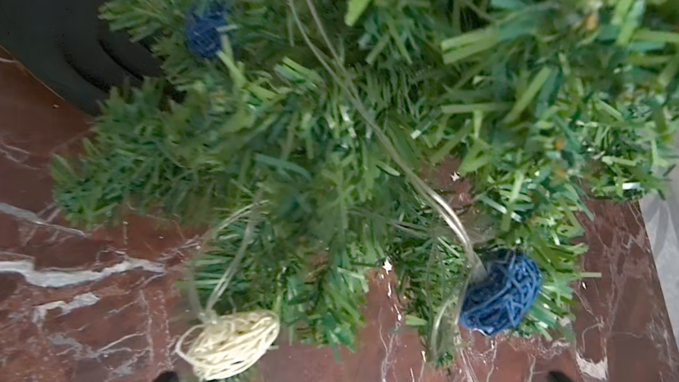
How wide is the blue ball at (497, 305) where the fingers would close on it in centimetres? 1.8
